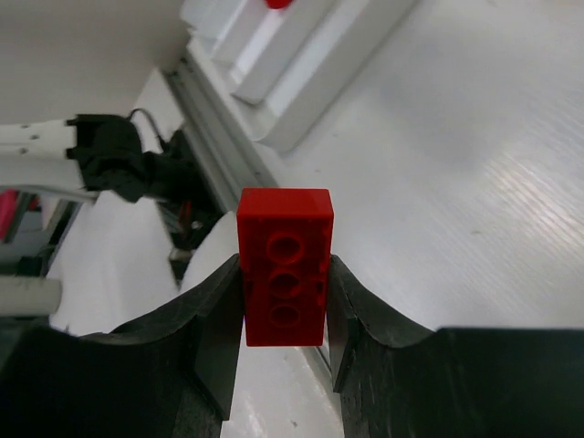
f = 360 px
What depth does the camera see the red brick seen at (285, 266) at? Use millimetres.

Approx. 124 millimetres.

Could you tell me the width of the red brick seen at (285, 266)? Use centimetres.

Approx. 3.0 centimetres.

